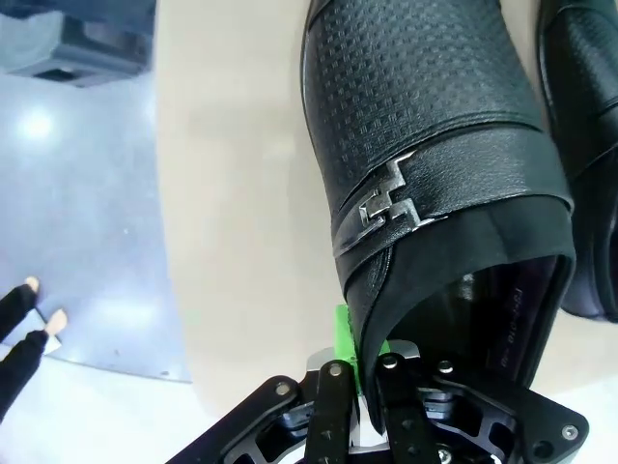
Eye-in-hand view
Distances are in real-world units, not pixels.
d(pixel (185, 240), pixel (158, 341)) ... 138.2 centimeters
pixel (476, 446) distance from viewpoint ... 8.7 centimeters
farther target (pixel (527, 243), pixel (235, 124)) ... Pixel (235, 124)
